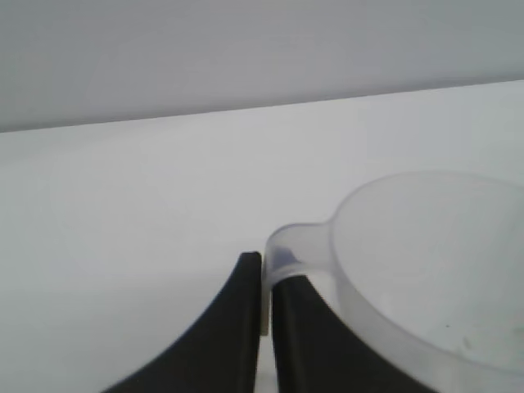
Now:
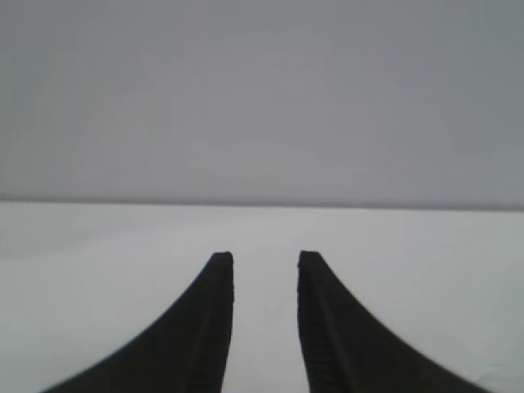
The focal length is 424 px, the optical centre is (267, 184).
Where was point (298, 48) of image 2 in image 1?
out of view
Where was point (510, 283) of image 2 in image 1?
[490, 169]
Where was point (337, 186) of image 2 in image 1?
[274, 76]
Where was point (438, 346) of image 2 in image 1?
[387, 259]
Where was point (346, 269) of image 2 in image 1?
[278, 176]
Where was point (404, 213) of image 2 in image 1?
[361, 101]
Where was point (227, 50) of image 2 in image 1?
out of view
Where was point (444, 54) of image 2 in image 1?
out of view
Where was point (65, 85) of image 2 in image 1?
out of view
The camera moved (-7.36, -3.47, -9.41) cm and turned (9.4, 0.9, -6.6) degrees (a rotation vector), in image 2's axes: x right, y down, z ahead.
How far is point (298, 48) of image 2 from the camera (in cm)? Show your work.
Same point in image 1: out of view, so can't triangulate
Depth ≈ 40.4 cm
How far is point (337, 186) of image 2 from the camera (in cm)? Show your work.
Same point in image 1: (274, 76)
Lens distortion: small
Corrected for the turn = (274, 76) rotated by (-9.4, -0.9, 6.6) degrees = (275, 149)
Parallax in x = 275 − 337 = -62 px
Pixels from centre = 275 − 267 = 8 px
Depth = (focal length × move right − pixels from centre × move ahead) ÷ parallax = (424 × (-7.36) − 8 × (-9.41)) ÷ (-62) = (-3120.64 − (-75.28)) ÷ (-62) = -3045.36 ÷ (-62) = 49.1 cm
